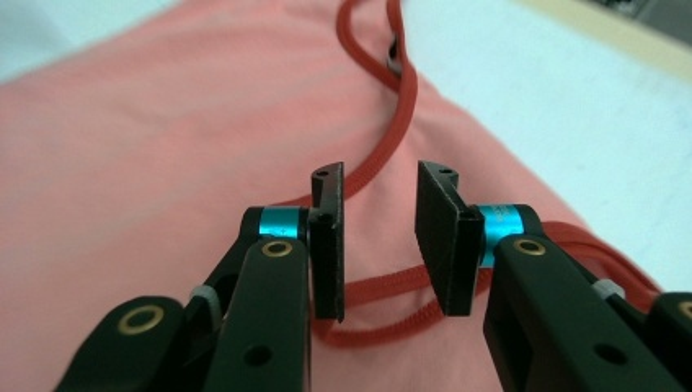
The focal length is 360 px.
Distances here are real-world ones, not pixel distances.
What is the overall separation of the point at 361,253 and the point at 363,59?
0.438 feet

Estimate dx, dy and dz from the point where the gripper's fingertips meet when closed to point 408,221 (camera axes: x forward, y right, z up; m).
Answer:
(0.057, 0.021, -0.006)

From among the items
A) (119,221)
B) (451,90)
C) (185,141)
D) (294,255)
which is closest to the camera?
(294,255)

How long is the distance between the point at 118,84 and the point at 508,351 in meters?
0.240

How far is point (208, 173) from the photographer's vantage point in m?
0.180

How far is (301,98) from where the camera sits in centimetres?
21.0

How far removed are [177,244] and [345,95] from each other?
0.124 meters

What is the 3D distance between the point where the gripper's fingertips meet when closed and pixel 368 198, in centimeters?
6.4

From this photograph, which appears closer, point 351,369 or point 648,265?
point 351,369

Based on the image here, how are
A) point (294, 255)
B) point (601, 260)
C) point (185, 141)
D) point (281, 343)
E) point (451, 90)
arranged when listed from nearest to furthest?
point (281, 343)
point (294, 255)
point (601, 260)
point (185, 141)
point (451, 90)

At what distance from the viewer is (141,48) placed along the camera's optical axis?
0.228 meters

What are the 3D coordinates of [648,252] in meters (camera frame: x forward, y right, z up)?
(0.172, 0.148, -0.028)

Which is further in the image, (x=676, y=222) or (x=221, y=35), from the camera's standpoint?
(x=221, y=35)

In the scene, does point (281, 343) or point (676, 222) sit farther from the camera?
point (676, 222)

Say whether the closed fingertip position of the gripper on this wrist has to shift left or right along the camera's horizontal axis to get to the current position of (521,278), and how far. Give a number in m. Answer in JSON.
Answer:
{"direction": "right", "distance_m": 0.023}

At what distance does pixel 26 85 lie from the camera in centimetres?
20.6

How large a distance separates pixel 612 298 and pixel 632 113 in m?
0.215

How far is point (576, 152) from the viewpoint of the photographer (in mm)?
202

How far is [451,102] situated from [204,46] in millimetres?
163

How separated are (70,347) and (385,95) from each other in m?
0.194

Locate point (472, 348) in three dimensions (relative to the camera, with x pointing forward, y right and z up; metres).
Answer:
(0.142, 0.051, -0.062)

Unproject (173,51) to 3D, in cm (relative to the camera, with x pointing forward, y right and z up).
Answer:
(22.8, -11.1, 9.3)

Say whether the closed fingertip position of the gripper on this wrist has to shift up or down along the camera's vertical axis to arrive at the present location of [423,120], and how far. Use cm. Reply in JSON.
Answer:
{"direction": "up", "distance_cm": 5.1}

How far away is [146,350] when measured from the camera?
5.1 cm

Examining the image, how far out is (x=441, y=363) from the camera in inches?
5.46

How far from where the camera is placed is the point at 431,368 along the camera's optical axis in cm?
13.8

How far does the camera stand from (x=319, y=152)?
0.190 metres
